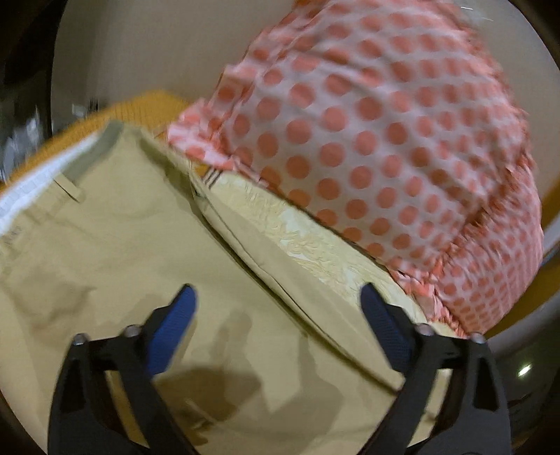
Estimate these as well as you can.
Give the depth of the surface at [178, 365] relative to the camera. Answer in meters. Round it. 0.12 m
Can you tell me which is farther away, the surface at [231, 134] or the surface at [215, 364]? the surface at [231, 134]
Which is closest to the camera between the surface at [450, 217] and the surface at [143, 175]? the surface at [143, 175]
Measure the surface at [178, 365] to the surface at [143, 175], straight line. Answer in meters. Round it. 0.18 m
